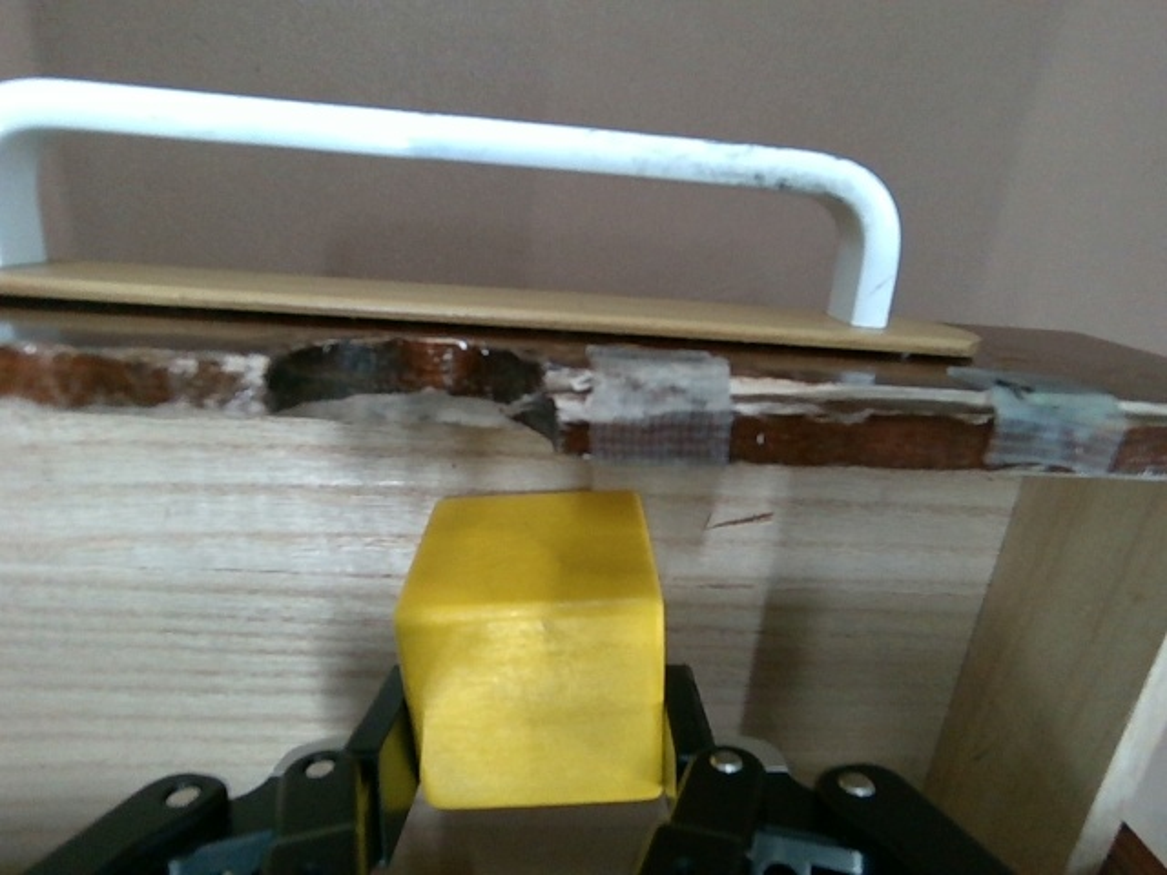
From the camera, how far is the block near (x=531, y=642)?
approx. 5.0 inches
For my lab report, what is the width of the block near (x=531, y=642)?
approx. 1.9 inches
